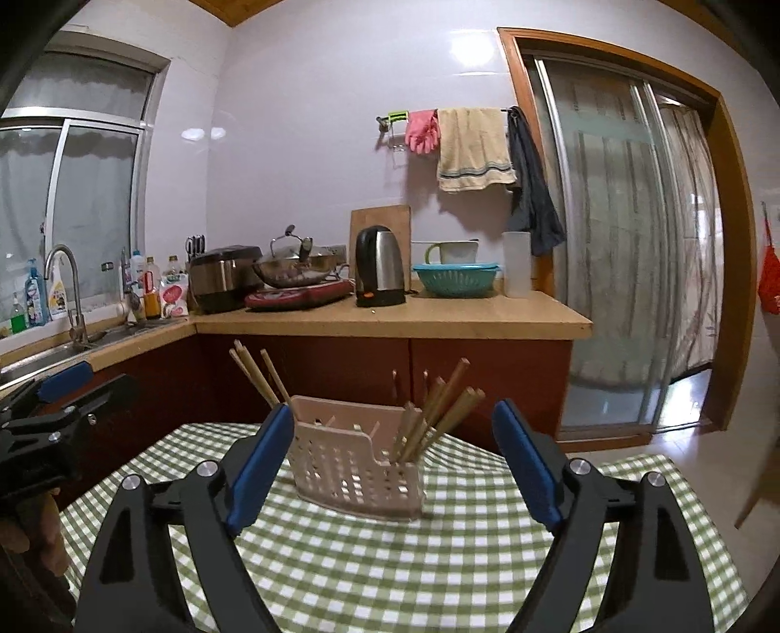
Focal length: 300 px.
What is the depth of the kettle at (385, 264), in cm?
88.0
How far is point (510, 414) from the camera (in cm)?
10.3
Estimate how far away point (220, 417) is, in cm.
92.5
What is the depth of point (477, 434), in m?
0.684
